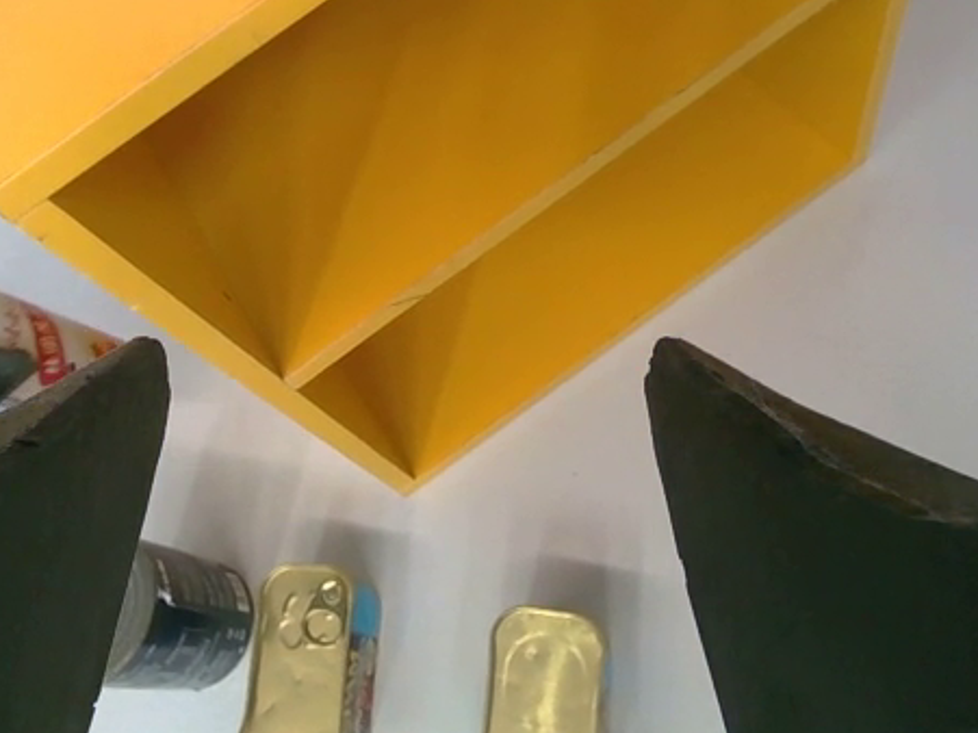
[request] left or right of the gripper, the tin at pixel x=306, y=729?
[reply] left
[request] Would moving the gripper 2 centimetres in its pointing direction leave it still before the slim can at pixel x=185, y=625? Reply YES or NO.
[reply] YES
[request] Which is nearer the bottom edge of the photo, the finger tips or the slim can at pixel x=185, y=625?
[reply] the slim can at pixel x=185, y=625
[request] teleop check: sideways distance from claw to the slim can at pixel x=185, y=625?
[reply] 11.7 centimetres left
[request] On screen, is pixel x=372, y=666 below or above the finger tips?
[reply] below
